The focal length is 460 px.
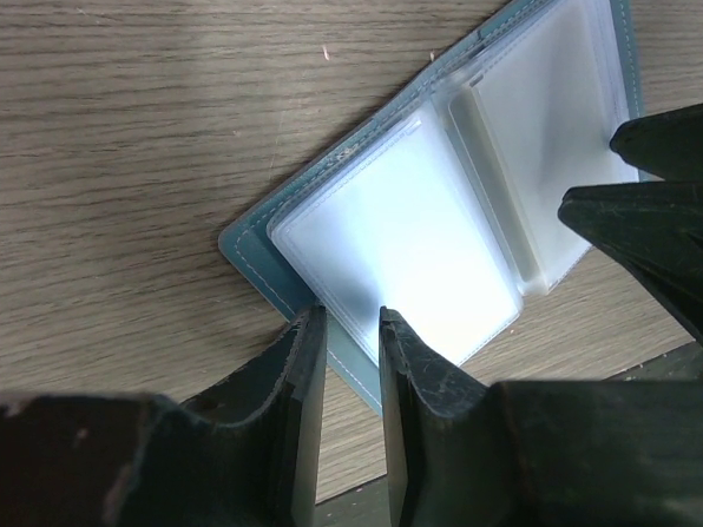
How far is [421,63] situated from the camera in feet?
0.45

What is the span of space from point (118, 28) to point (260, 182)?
0.05 meters

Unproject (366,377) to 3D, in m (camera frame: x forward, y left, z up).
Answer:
(0.174, -0.006, -0.043)

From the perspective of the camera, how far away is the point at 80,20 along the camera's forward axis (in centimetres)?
10.1

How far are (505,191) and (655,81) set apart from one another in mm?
90

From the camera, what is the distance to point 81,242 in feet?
0.39

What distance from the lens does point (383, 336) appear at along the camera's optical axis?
0.383 feet

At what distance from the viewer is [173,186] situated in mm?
122

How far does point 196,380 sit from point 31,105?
8.8 cm

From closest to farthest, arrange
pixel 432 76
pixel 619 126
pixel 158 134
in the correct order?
pixel 158 134 < pixel 432 76 < pixel 619 126

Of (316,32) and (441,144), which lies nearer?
(316,32)

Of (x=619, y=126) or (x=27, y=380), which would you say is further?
(x=619, y=126)

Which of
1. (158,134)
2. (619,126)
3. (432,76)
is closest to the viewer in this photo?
(158,134)

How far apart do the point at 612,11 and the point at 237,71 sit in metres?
0.13

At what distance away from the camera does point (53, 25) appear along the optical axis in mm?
99

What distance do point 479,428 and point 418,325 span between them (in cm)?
12.5

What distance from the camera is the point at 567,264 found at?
0.605 feet

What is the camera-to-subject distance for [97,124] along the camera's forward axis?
0.11 m

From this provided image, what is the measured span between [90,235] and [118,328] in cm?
2.8

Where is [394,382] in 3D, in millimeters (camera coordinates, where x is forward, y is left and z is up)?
(87, -8, -22)

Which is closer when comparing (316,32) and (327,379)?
(316,32)

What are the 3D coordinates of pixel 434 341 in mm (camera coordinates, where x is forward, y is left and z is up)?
(171, -31, -29)

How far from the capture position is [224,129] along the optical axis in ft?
0.40
